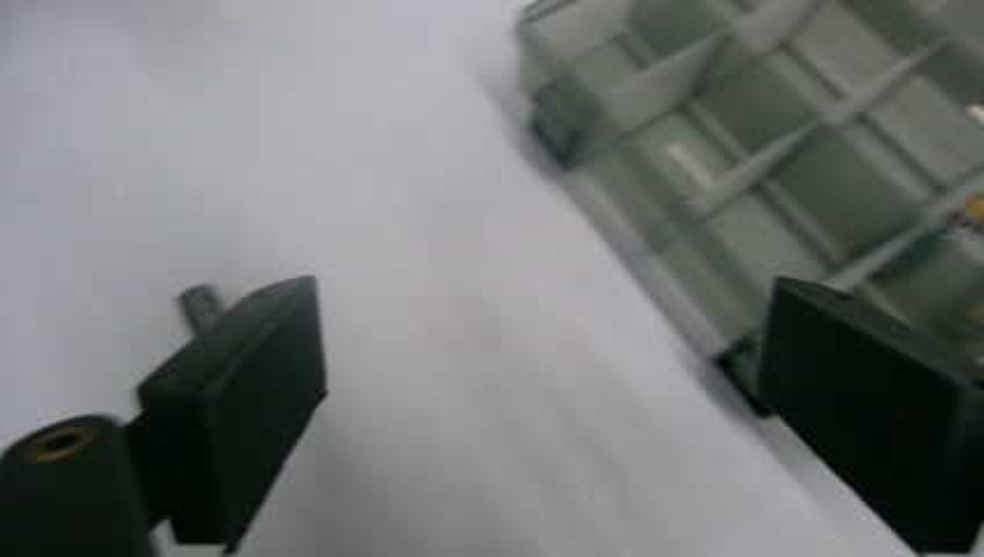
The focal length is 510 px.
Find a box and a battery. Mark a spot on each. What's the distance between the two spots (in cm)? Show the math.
Box: pixel (787, 149), depth ~ 18.3 cm
Battery: pixel (200, 305), depth ~ 18.1 cm
Difference in the image plane ~ 22.0 cm
Depth difference = 18.3 - 18.1 = 0.2 cm
Straight-line distance = sqrt(difference in the image plane**2 + depth difference**2) = sqrt(22.0**2 + 0.2**2) = 22.0 cm
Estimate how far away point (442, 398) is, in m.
0.184
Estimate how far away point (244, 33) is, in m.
0.237
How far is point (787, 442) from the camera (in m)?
0.180
